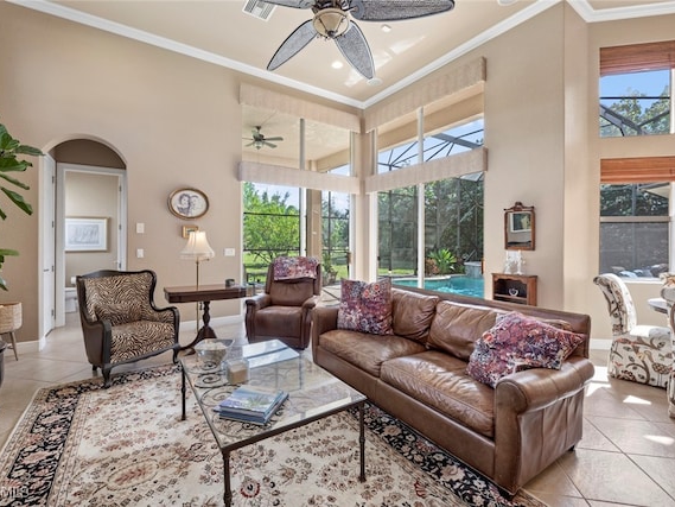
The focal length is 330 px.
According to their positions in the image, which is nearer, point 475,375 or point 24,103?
point 475,375

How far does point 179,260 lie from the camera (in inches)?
175

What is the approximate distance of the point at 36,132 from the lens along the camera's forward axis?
352cm

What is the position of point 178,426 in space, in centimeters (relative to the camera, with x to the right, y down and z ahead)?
(-107, 116, 215)

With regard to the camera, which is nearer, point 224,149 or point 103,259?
point 224,149

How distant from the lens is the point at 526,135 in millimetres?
3903

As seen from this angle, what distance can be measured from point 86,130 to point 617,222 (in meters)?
6.49

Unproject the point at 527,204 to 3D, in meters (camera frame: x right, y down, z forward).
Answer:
(2.22, -0.57, 3.90)

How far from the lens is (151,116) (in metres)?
4.21

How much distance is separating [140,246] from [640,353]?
5.43 meters

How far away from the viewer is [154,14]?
12.4 feet

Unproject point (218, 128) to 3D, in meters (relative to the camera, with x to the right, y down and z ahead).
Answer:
(-1.74, -1.82, 4.72)

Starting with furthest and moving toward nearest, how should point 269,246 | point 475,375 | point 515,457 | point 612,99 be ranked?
1. point 269,246
2. point 612,99
3. point 475,375
4. point 515,457

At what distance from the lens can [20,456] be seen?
1810 millimetres

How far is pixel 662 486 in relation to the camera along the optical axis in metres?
1.71

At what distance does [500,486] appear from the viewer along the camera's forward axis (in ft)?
5.26

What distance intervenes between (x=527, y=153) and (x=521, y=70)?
3.31 feet

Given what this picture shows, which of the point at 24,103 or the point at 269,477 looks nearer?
the point at 269,477

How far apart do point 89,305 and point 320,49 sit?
13.6 ft

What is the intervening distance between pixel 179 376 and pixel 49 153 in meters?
3.54

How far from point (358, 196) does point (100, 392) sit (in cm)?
498

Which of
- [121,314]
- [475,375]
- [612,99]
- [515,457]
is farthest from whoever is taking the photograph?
[612,99]

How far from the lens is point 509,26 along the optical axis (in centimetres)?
402
